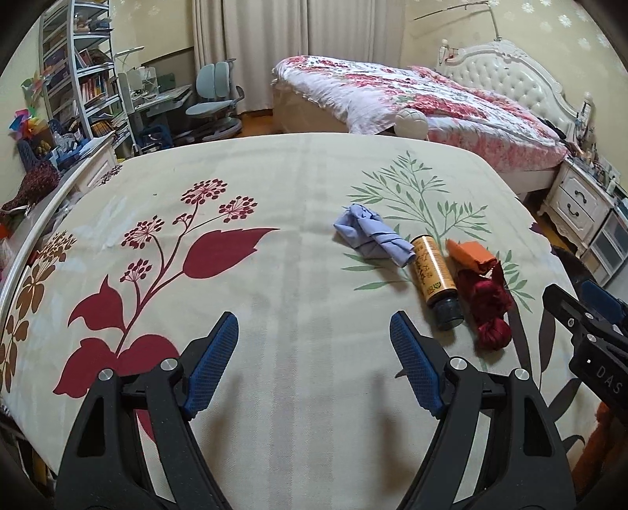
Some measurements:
To move the golden-orange bottle at (439, 291) to the centre of the picture, should it be slid right or left?
(A) left (B) right
A
Would it be wrong to say the orange paper at (470, 254) is in the right half of the picture?
(A) no (B) yes
A
Were the orange paper at (470, 254) exchanged with an item placed at the very middle of the picture, in which direction, right or left, would the orange paper at (470, 254) be carried?
(A) left (B) right
A
